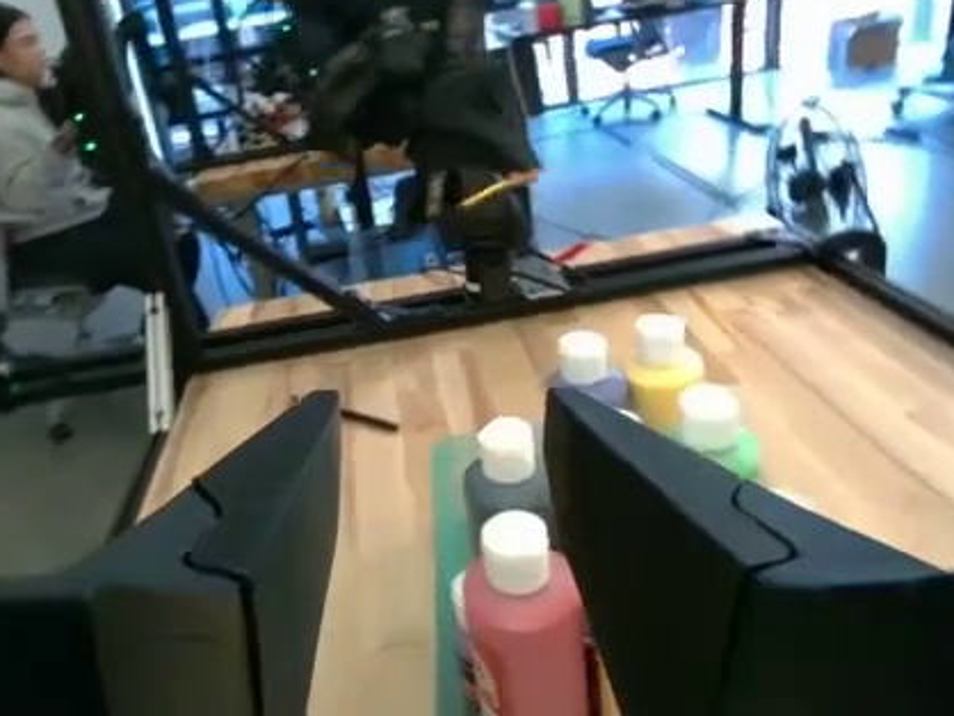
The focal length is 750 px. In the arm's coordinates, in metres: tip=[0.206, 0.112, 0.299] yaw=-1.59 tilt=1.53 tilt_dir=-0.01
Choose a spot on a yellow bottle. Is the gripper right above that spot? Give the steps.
Yellow bottle: at (663, 372)
Going straight down, the gripper lands: below the picture
Error right in the picture ≈ 0.115 m
Error up in the picture ≈ 0.293 m
Picture right, in the arm's axes = (cos(yaw), sin(yaw)) = (cos(-1.59), sin(-1.59)) = (-0.019, -1.000)
Picture up, in the arm's axes = (-sin(yaw), cos(yaw)) = (1.000, -0.019)
Move = error right × picture right + error up × picture up = 0.115 × (-0.019, -1.000) + 0.293 × (1.000, -0.019) = (0.291, -0.121) m
New position = tip + move = (0.206, 0.112) + (0.291, -0.121) = (0.497, -0.009) m
Length of the move = √(0.291² + (-0.121)²) = 0.315 m
Lined up (within 0.02 m)? 0.315 ≥ 0.02, so no
